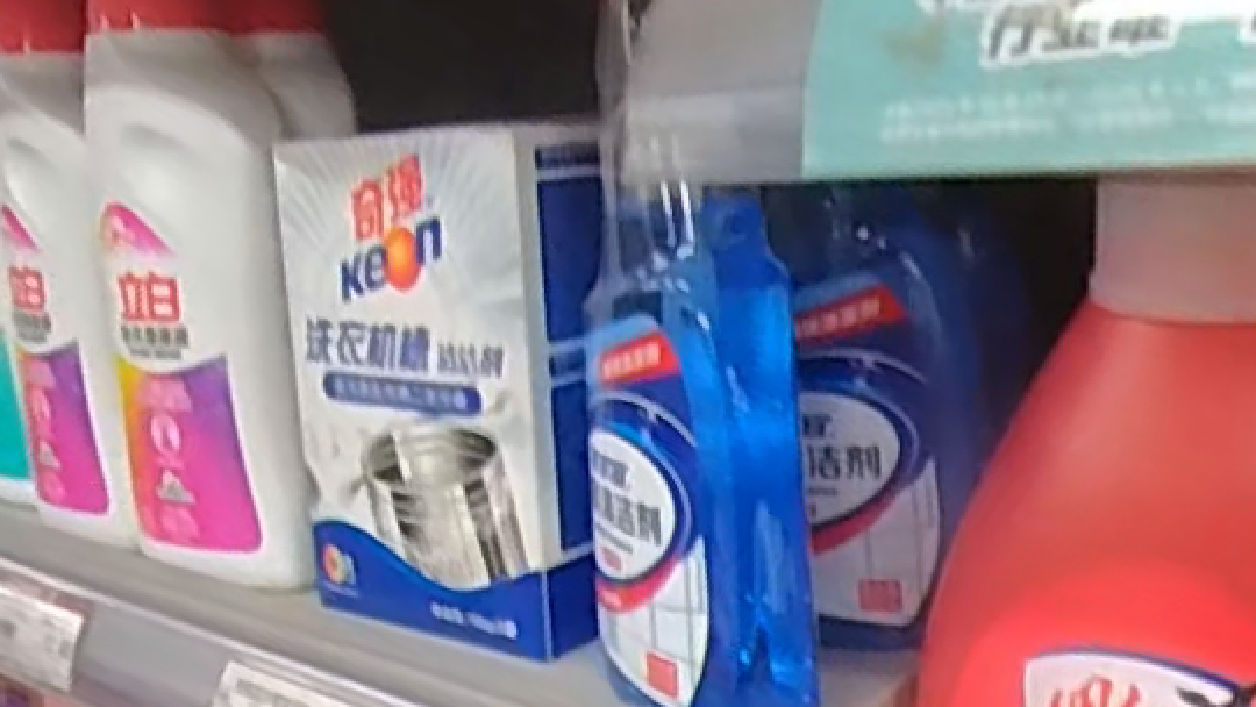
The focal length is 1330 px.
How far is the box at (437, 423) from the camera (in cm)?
44.1
